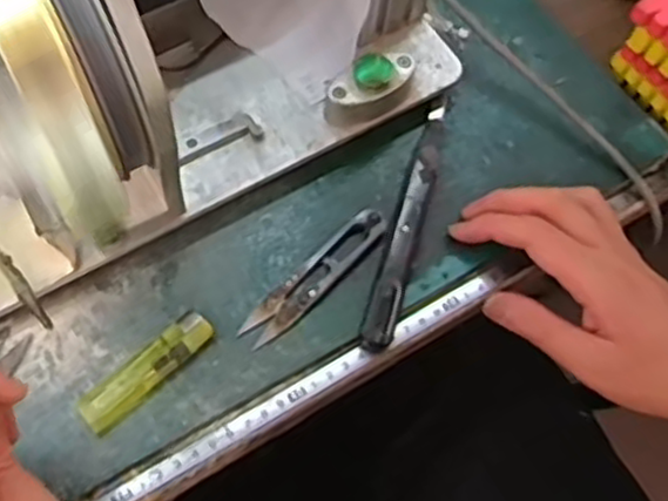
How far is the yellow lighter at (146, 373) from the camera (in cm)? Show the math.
Opposite edges: (85, 422), (209, 321)
Actual size across the view ≈ 8.3 cm
Size in the image = √((209 - 85)² + (422 - 321)²) = 160 px
Focal length ≈ 800 px
Depth = focal length × actual size / size in the image = 800 × 8.3 / 160 = 41.5 cm
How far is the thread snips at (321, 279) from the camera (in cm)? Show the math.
Opposite edges: (238, 337), (376, 210)
Actual size across the view ≈ 10.5 cm
Size in the image = √((376 - 238)² + (337 - 210)²) = 188 px
Depth = focal length × actual size / size in the image = 800 × 10.5 / 188 = 44.7 cm
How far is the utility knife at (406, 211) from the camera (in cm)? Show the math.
Opposite edges: (443, 98), (370, 354)
Actual size across the view ≈ 15.5 cm
Size in the image = √((443 - 370)² + (354 - 98)²) = 266 px
Depth = focal length × actual size / size in the image = 800 × 15.5 / 266 = 46.6 cm
